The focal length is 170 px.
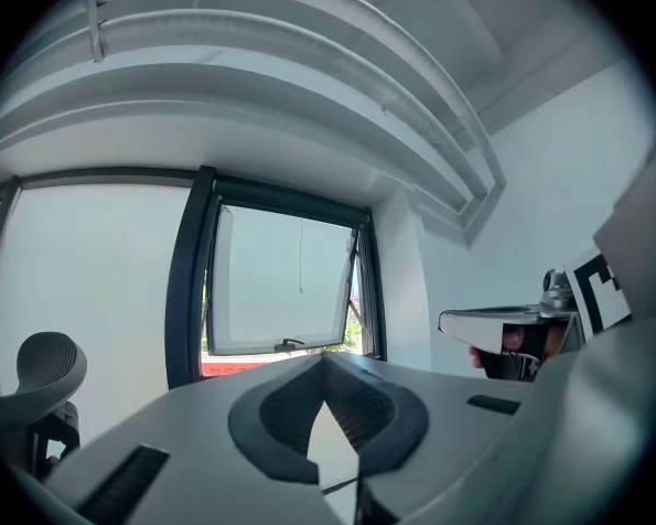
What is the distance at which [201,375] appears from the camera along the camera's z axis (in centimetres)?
44.6

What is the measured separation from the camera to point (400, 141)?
80.1 centimetres

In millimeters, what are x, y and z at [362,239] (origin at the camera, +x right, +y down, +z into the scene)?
(214, -142, 1029)

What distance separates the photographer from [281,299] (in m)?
0.903

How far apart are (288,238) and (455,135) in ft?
3.914

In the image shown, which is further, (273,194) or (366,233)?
(366,233)

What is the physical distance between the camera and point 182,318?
1.475 ft

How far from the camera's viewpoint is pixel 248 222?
2.637 ft

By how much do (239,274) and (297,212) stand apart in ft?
1.426

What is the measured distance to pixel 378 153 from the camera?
31.42 inches

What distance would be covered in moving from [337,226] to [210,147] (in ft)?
2.629

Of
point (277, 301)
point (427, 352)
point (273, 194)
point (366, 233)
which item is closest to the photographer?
point (427, 352)

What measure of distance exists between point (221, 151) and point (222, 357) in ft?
3.328

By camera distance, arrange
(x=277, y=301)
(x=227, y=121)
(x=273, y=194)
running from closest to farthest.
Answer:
(x=227, y=121)
(x=273, y=194)
(x=277, y=301)

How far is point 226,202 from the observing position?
674mm

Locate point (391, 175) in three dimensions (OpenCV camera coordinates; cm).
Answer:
(34.2, -46.3, 80.6)

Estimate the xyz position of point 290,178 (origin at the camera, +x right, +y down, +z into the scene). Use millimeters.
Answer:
(-187, -426, 779)

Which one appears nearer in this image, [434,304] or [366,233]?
[434,304]

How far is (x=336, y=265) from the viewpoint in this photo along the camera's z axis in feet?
3.461

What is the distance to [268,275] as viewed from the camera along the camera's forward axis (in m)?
0.865

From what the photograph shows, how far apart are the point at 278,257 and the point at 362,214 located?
22.25 inches

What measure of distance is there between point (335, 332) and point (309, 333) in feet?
0.631

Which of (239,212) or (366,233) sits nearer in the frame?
(239,212)
